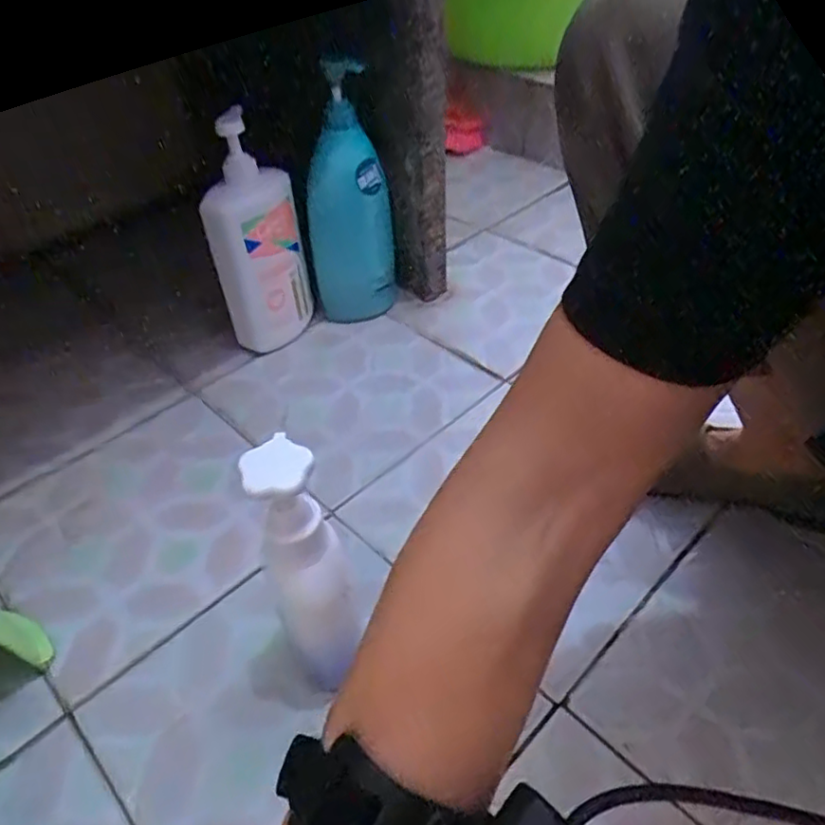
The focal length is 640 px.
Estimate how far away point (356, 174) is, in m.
0.674
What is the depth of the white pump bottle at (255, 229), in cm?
68.1
